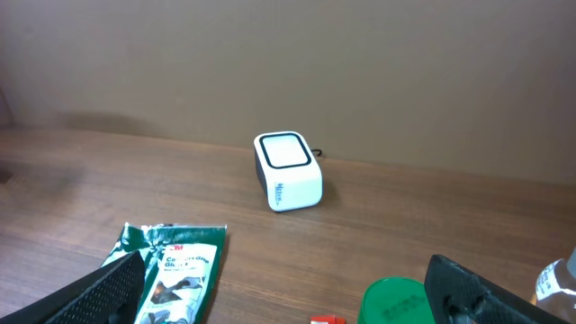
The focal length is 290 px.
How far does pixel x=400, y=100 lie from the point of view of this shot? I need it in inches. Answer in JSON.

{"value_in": 21.6}

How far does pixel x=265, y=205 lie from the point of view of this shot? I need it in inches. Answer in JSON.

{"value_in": 18.2}

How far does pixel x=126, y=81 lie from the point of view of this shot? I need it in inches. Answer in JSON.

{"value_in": 27.3}

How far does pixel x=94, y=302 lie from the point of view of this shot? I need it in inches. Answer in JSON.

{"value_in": 2.8}

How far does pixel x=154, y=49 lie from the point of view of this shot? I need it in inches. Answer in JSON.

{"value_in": 25.2}

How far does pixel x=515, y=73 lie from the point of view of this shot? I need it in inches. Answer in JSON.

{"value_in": 18.9}

